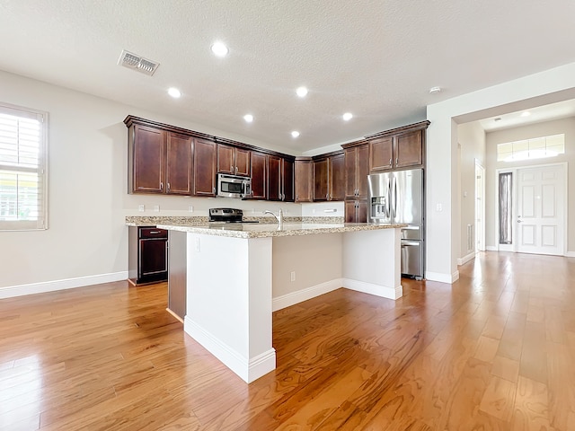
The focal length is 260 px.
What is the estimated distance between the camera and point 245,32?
7.75 feet

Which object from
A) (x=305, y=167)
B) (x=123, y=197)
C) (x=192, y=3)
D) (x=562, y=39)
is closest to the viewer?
(x=192, y=3)

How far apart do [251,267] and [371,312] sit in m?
1.66

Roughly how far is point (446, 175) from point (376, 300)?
2.16 meters

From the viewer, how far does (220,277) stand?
1.84m

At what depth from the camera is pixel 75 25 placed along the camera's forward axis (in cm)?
228

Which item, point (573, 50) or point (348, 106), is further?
point (348, 106)

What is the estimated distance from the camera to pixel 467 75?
3082 millimetres

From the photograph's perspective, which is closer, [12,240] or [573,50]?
[573,50]

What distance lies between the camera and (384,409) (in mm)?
1340

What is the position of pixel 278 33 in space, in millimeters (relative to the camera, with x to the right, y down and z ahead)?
(-78, -1663, 2385)

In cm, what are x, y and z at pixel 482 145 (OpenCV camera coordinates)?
(489, -175, 656)

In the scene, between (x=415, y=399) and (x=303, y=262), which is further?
(x=303, y=262)

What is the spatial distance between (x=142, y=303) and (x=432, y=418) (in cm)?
292

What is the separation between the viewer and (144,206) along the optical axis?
4180 mm

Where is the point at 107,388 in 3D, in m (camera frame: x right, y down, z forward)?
(-1.05, 1.01, 1.52)

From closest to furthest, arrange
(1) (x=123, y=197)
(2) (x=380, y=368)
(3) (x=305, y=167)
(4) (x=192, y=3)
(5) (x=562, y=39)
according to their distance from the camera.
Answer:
(2) (x=380, y=368) < (4) (x=192, y=3) < (5) (x=562, y=39) < (1) (x=123, y=197) < (3) (x=305, y=167)

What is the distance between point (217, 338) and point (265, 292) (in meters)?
0.56

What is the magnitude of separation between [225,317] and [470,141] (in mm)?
6220

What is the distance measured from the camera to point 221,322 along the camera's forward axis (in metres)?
1.84

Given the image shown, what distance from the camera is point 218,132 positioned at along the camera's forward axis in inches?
205

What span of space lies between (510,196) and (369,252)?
5.97 m

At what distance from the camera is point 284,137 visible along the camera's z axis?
5.73 m
